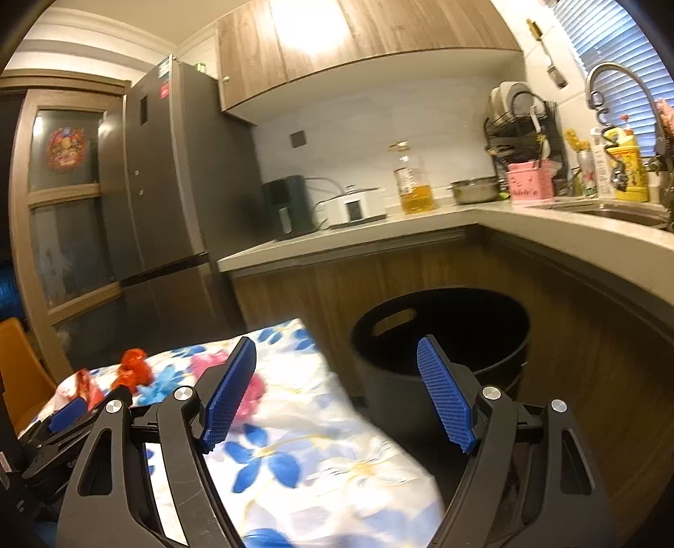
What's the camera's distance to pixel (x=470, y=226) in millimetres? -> 767
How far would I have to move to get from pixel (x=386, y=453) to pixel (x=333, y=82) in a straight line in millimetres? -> 1396
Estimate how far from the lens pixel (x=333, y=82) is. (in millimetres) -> 1029
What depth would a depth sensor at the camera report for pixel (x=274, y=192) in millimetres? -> 1205
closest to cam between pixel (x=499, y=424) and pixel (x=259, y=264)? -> pixel (x=499, y=424)
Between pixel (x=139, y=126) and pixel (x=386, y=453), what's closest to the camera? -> pixel (x=386, y=453)
